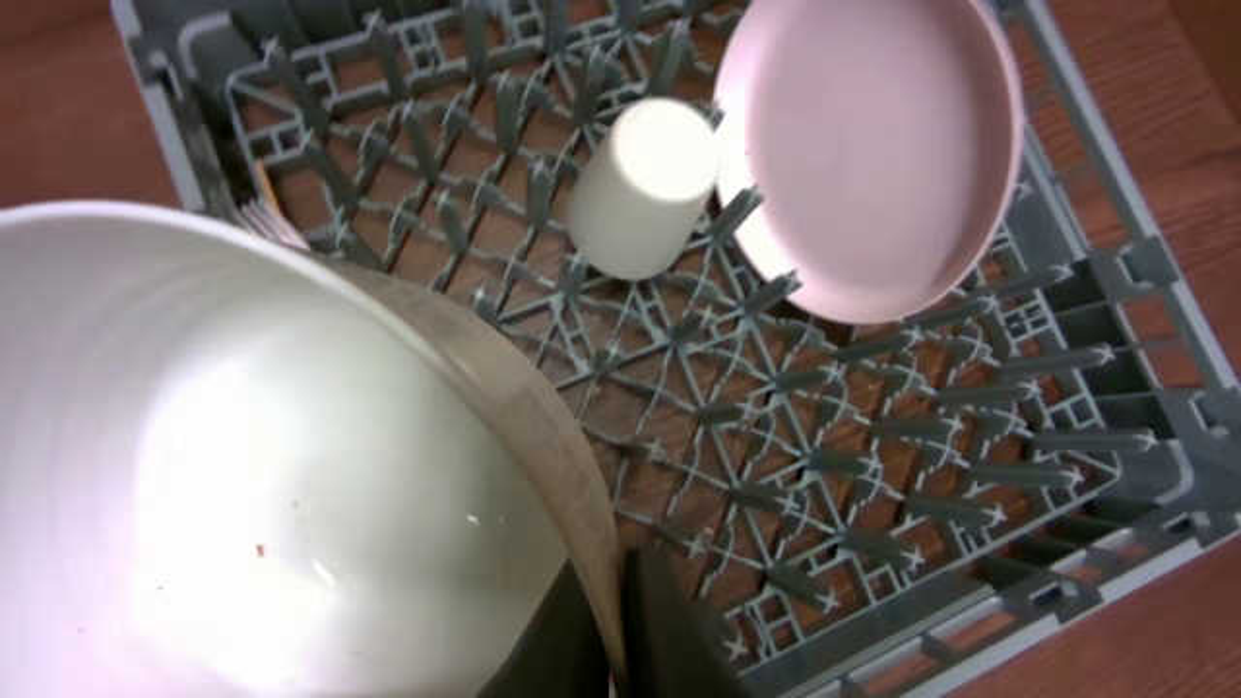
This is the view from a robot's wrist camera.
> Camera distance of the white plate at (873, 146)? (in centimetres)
Approximately 32.9 centimetres.
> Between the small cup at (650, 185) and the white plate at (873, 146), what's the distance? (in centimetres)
My estimate is 12.4 centimetres.
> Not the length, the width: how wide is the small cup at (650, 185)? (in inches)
My estimate is 2.5 inches.
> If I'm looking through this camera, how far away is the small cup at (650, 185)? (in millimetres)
Maybe 305 millimetres.
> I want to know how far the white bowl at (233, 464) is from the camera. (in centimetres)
Somewhere near 12.8 centimetres.
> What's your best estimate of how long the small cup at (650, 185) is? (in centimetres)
Roughly 10.4 centimetres at its longest.
